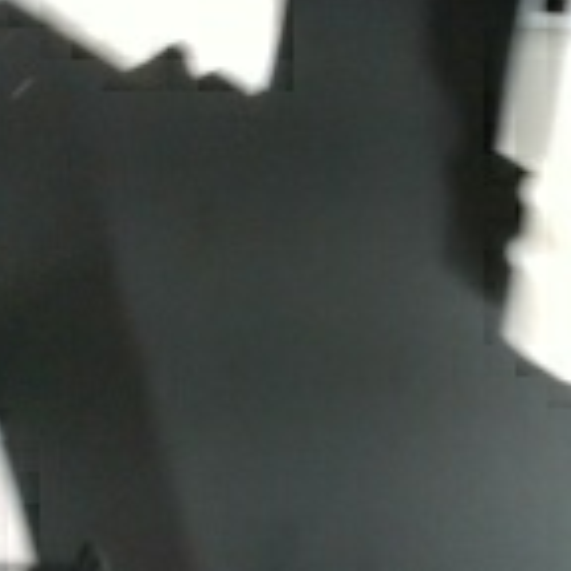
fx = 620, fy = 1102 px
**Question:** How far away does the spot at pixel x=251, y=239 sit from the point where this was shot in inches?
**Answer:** 6.7 inches

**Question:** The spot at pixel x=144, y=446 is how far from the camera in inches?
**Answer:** 7.0 inches

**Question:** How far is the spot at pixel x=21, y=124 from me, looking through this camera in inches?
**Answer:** 6.5 inches

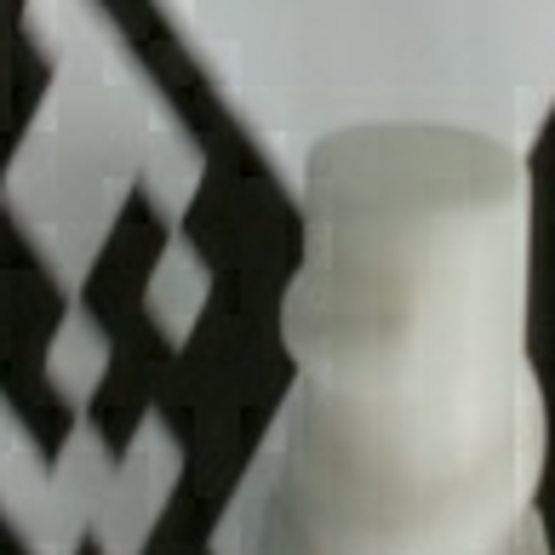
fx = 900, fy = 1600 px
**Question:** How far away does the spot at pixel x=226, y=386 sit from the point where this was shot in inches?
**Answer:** 4.5 inches

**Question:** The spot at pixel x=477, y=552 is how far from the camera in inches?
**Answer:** 2.9 inches

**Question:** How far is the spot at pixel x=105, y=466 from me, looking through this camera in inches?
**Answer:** 4.6 inches

